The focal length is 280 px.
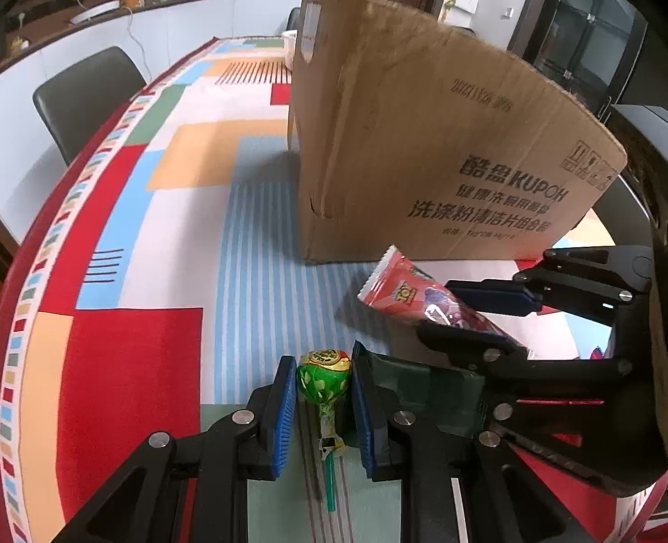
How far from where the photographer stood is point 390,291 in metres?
0.133

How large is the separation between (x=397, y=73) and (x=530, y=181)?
10.9 centimetres

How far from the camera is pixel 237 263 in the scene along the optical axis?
171 millimetres

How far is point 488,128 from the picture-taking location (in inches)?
4.04

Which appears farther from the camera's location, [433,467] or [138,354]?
[138,354]

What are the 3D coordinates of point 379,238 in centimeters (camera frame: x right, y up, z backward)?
(2.7, 2.0, -16.4)

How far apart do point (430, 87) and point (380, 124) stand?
1.02 inches

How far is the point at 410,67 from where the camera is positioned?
0.257 feet

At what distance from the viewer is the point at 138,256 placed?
160 millimetres

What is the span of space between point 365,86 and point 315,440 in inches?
6.06

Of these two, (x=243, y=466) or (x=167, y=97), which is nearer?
(x=243, y=466)

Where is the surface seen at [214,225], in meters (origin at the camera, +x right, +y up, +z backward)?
(-0.084, 0.034, -0.185)

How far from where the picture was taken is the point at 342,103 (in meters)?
0.090

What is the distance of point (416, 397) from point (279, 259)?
11.5cm

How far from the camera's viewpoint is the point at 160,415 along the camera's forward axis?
11.1 centimetres

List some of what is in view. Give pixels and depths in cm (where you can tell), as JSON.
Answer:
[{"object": "tall cardboard box", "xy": [441, 143], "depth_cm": 10.9}, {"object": "white basket", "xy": [290, 45]}, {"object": "green-wrapped lollipop", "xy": [323, 380], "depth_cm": 10.4}, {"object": "dark chair", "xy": [83, 97]}, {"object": "packet", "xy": [411, 296], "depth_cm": 13.1}]

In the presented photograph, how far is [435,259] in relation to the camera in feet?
0.656

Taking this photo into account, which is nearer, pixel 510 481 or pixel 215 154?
pixel 510 481
